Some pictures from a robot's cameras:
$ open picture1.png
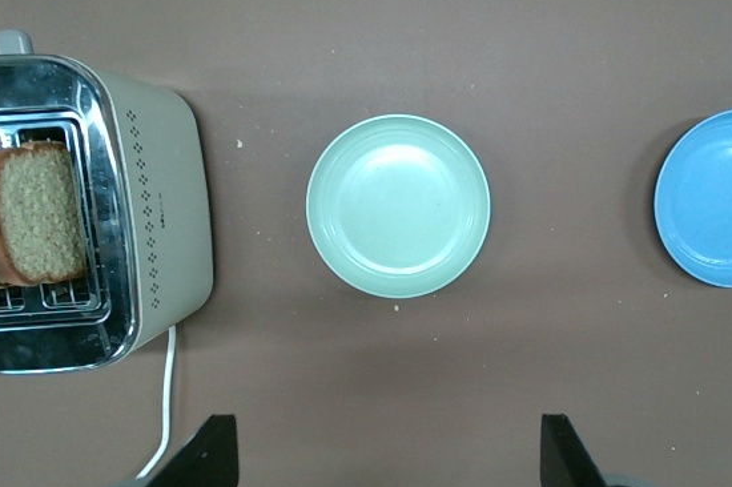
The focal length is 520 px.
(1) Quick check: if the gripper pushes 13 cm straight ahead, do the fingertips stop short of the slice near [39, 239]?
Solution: yes
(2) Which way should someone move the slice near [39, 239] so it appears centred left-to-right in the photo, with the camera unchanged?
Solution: right
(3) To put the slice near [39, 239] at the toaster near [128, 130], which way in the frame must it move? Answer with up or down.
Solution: up
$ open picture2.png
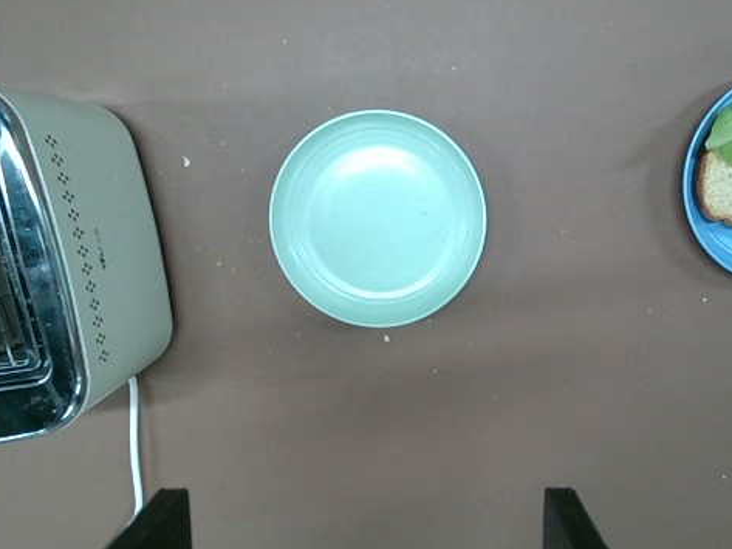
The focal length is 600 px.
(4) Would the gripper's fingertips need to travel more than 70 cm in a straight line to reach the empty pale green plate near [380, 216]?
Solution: no
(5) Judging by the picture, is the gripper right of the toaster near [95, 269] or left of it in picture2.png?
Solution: right
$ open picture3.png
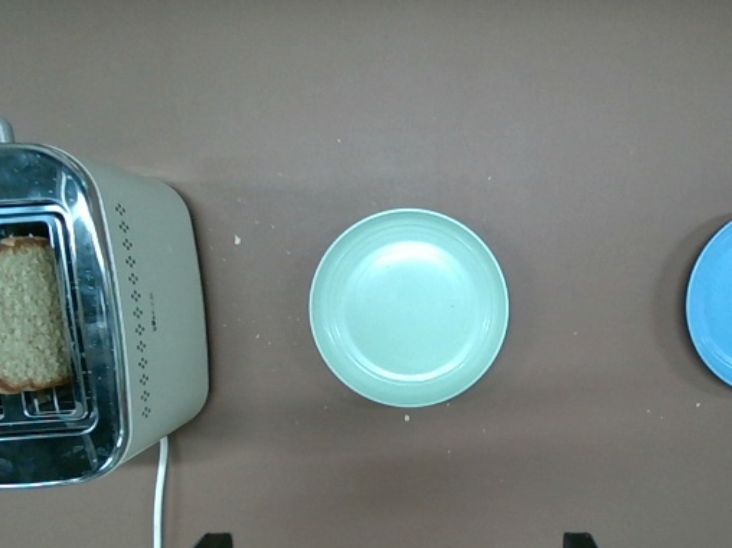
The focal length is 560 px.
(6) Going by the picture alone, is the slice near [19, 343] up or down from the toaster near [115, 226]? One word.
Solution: down
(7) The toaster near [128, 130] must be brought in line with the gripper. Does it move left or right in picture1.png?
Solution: right
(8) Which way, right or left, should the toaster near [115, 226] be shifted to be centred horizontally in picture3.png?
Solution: right
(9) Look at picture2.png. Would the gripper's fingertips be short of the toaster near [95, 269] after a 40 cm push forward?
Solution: no
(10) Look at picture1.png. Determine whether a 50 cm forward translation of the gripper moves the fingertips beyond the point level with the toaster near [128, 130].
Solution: yes
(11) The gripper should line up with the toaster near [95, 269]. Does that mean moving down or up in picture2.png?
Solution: up
